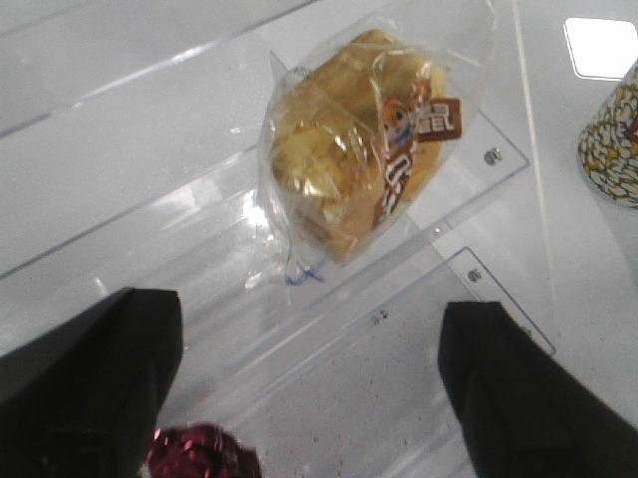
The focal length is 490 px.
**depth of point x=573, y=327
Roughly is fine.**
approx. 33 centimetres

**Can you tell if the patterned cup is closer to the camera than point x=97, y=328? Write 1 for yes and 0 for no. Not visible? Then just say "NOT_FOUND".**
0

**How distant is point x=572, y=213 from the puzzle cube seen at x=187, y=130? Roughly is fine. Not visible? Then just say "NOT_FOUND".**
NOT_FOUND

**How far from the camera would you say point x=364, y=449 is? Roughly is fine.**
approx. 29 centimetres

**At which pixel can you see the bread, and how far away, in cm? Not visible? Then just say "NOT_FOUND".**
x=349, y=168, 17 centimetres

